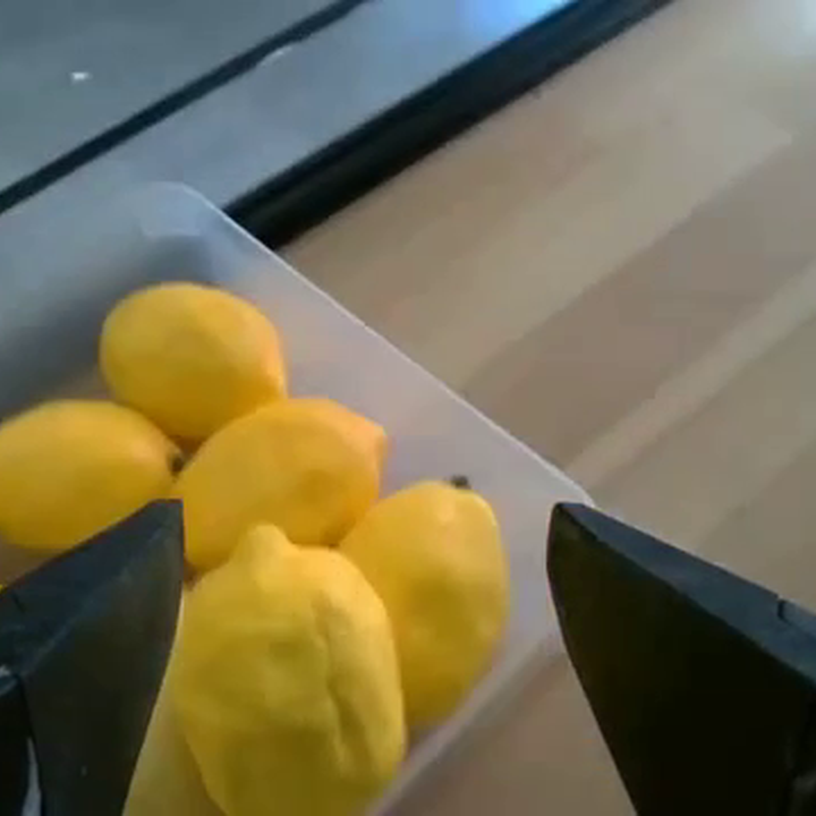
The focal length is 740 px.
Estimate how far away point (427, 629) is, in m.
0.174
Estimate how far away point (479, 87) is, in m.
0.331
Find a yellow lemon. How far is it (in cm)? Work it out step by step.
Position in the image: (193, 372)
Edge pixels: (115, 394), (263, 315)
Apparent size = √((263 - 115)² + (394 - 315)²) = 168 px
Actual size ≈ 5.4 cm
Depth = focal length × actual size / apparent size = 740 × 5.4 / 168 = 23.8 cm
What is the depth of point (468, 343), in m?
0.279
